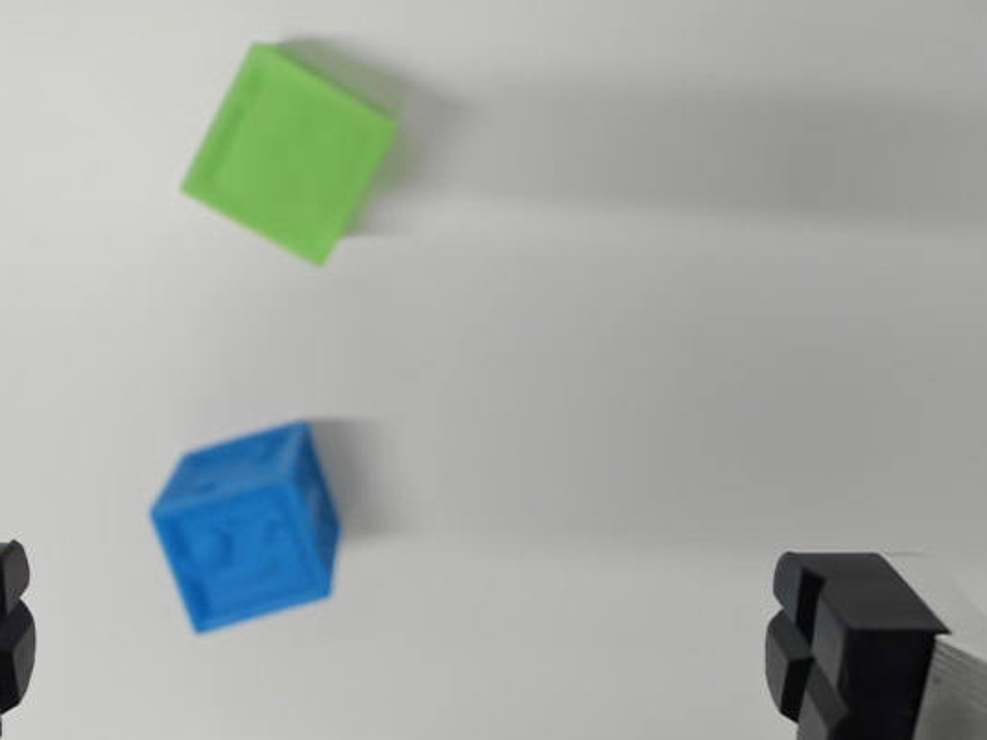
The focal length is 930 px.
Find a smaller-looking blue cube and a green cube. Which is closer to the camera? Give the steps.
Smaller-looking blue cube: at (244, 515), depth: about 33.9 cm
Green cube: at (292, 148), depth: about 30.7 cm
Depths: 30.7 < 33.9
Closer: green cube
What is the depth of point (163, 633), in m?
0.409
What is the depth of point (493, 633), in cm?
41.2
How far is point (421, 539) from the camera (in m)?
0.399
